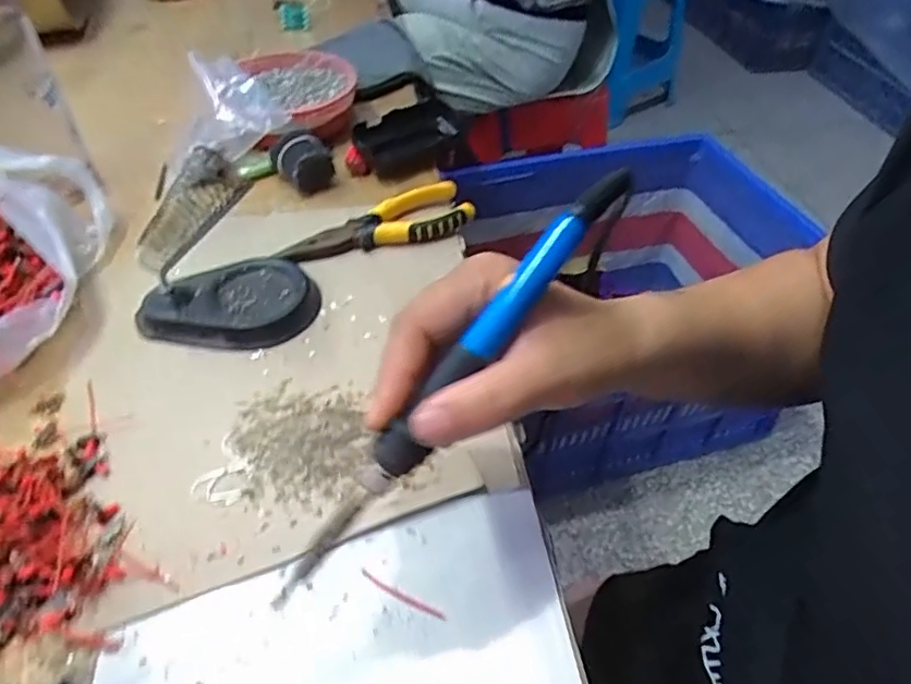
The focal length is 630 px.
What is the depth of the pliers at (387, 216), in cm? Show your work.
Edges: (276, 257), (471, 201)
Real size across the view ≈ 15.3 cm
Size in the image = √((471 - 276)² + (257 - 201)²) = 203 px
Depth = focal length · real size / size in the image = 630 · 15.3 / 203 = 47.5 cm
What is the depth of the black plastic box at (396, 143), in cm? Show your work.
Edges: (345, 161), (461, 122)
Real size across the view ≈ 10.7 cm
Size in the image = √((461 - 345)² + (161 - 122)²) = 122 px
Depth = focal length · real size / size in the image = 630 · 10.7 / 122 = 55.3 cm
